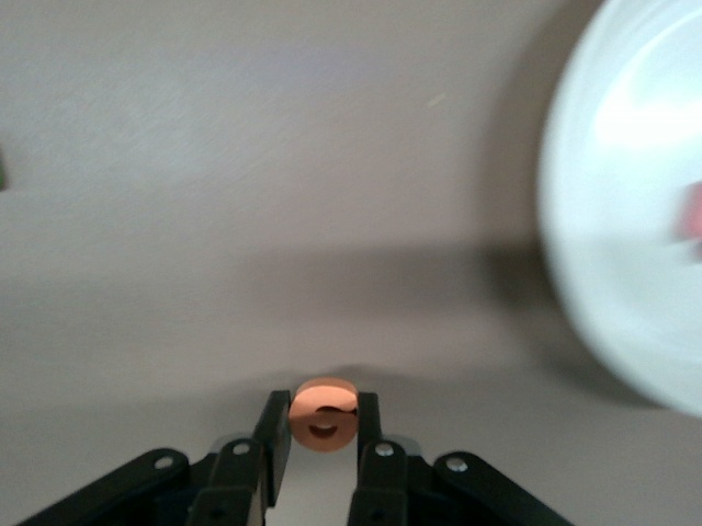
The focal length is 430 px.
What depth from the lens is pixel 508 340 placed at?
187 millimetres

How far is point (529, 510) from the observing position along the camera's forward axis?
9.3 cm

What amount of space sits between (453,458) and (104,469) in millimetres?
162

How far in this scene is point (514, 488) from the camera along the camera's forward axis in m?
0.101

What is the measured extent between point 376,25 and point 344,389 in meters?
0.141

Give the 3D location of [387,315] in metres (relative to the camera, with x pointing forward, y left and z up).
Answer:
(0.184, -0.015, -0.022)

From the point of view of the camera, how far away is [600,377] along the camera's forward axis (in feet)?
0.631

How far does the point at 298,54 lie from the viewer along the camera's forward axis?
167mm

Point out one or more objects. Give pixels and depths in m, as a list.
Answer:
- beige plate (626, 252): 0.180 m

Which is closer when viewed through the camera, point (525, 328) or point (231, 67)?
point (231, 67)

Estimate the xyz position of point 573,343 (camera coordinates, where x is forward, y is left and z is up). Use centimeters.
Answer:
(18.9, -9.8, -3.5)

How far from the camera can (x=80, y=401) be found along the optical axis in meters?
0.183

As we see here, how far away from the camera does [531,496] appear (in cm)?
9.8

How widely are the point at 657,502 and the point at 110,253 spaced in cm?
27.6

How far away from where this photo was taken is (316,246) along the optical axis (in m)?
0.178

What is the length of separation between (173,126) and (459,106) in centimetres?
11.5
